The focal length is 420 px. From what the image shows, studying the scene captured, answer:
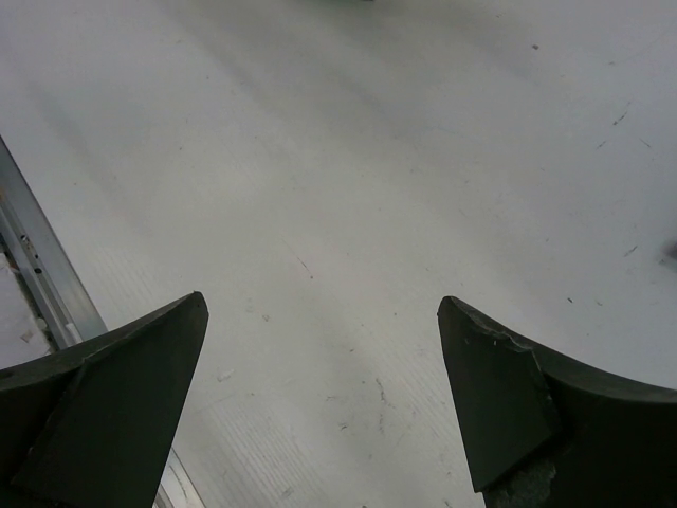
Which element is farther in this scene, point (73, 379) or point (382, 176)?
point (382, 176)

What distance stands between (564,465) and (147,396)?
0.095 m

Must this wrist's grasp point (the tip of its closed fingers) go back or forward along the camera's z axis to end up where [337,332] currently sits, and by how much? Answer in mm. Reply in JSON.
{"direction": "forward", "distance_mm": 168}

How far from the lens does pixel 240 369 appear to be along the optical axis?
31.1 cm

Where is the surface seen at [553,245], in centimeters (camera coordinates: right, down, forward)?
(17.5, -1.2, 33.5)

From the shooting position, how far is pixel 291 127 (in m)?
0.394

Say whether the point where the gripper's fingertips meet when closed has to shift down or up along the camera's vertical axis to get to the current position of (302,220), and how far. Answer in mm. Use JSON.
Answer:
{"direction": "up", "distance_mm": 51}

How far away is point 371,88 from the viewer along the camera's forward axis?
408 millimetres

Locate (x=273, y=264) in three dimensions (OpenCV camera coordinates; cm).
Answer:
(-5.4, 0.3, 34.2)

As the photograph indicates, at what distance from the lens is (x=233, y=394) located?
0.304m

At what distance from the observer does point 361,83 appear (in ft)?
1.349

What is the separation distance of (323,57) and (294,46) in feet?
0.118

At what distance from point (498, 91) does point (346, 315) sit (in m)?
0.266

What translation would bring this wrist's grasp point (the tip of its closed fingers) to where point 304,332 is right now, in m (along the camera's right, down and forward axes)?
(-0.020, 0.039, 0.169)

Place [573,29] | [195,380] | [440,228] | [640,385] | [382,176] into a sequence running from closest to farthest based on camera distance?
[640,385] → [195,380] → [440,228] → [382,176] → [573,29]

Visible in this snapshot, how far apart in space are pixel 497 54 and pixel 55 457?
471mm

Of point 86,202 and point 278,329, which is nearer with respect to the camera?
point 278,329

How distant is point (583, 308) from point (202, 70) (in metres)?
0.421

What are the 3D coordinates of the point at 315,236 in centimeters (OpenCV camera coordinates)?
(-1.9, -2.0, 34.9)

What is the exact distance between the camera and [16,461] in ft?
0.209

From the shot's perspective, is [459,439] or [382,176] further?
[382,176]

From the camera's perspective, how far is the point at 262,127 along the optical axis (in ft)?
1.300

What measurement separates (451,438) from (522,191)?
0.695 feet

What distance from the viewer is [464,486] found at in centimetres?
27.4

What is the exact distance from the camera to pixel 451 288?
12.84 inches

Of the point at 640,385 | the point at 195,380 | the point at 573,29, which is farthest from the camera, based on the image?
the point at 573,29

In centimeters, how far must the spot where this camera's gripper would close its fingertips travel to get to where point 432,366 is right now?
18.2
